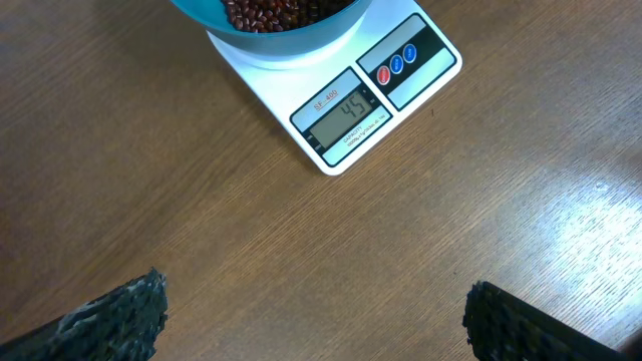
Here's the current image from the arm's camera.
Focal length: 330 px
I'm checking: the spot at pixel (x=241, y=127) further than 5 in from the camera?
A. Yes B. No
A
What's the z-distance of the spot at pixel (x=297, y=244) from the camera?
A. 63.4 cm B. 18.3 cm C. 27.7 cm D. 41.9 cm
C
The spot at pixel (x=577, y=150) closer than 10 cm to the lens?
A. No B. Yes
A
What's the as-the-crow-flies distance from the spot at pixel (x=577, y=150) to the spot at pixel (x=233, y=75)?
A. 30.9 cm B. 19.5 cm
A
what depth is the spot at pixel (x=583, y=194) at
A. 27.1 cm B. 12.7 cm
A
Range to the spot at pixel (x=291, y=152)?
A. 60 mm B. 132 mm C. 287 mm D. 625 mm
C
